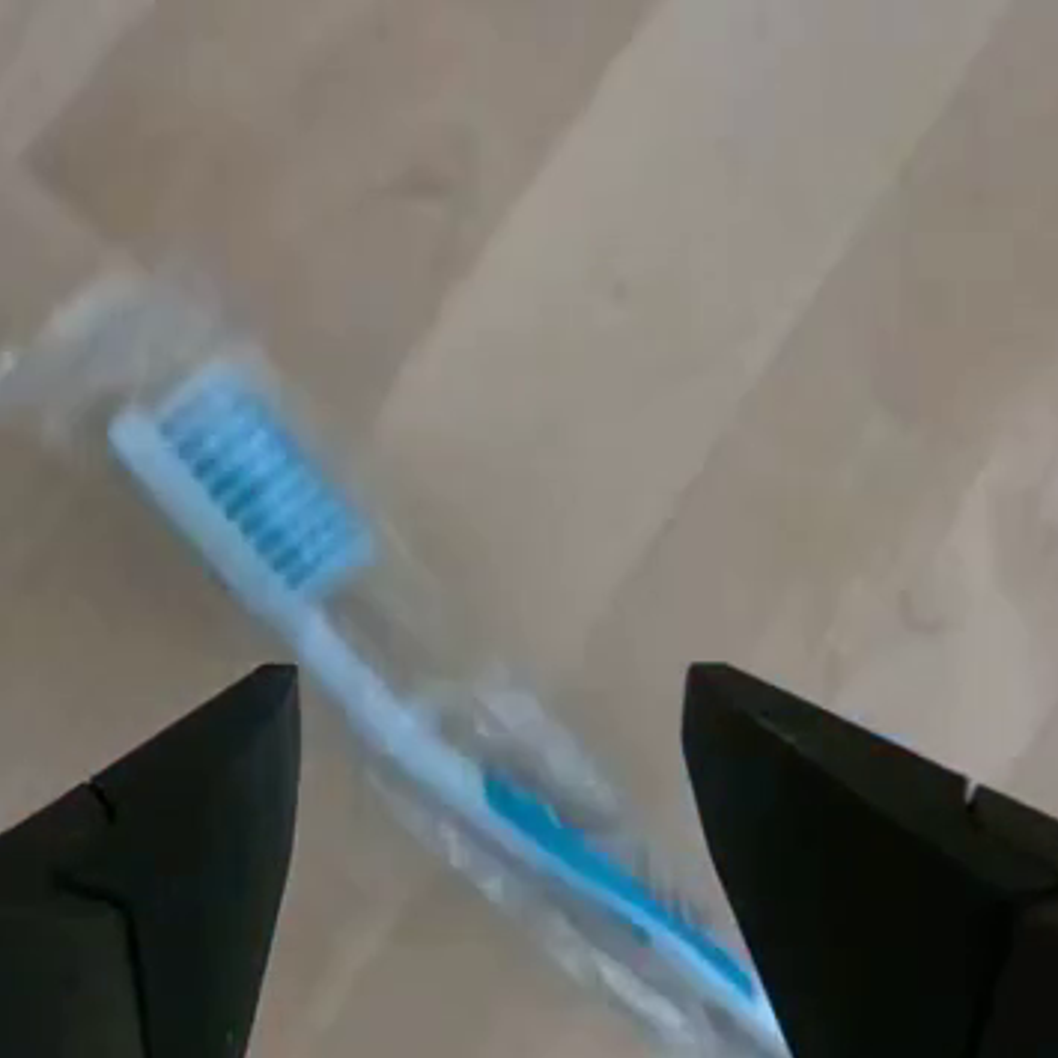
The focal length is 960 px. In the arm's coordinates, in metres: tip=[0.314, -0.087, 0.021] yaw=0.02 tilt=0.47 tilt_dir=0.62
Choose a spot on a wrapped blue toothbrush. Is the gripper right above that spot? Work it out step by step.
Wrapped blue toothbrush: pixel (338, 603)
Going straight down, the gripper lands at: (411, 656)
Error right in the picture ≈ -0.011 m
Error up in the picture ≈ 0.008 m
Picture right, in the arm's axes = (cos(yaw), sin(yaw)) = (cos(0.02), sin(0.02)) = (1.000, 0.020)
Picture up, in the arm's axes = (-sin(yaw), cos(yaw)) = (-0.020, 1.000)
Move = error right × picture right + error up × picture up = -0.011 × (1.000, 0.020) + 0.008 × (-0.020, 1.000) = (-0.011, 0.008) m
Target = tip + move = (0.314, -0.087) + (-0.011, 0.008) = (0.303, -0.079) m
Distance to move = √((-0.011)² + 0.008²) = 0.014 m
Lined up (within 0.02 m)? 0.014 < 0.02, so yes
